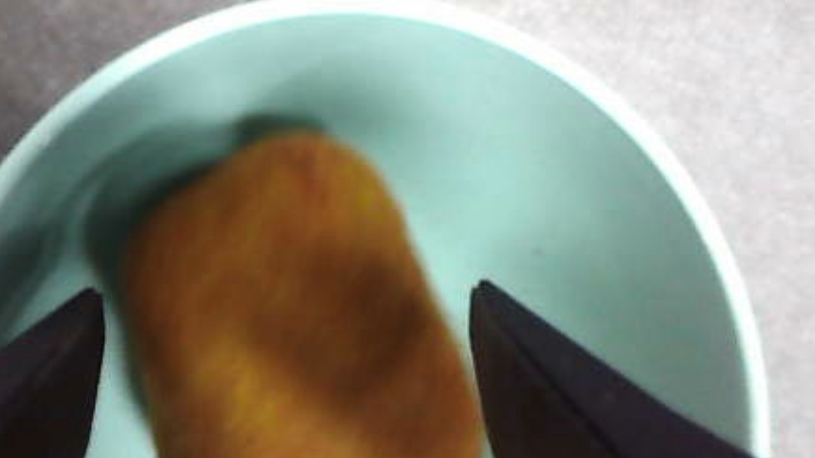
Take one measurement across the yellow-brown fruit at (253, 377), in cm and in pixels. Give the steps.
Actual size: about 5.0 cm
Opposite edges: (147, 420), (439, 303)
Size in the image = sqrt((439 - 147)^2 + (420 - 303)^2) = 315 px
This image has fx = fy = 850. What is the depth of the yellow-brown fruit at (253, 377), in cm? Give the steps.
Depth = focal length * actual size / size in the image = 850 * 5.0 / 315 = 13.5 cm
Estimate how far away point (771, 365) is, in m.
0.19
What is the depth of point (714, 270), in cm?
12.9
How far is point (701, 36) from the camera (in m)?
0.19
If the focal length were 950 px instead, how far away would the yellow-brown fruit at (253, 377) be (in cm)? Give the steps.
Depth = focal length * actual size / size in the image = 950 * 5.0 / 315 = 15.1 cm
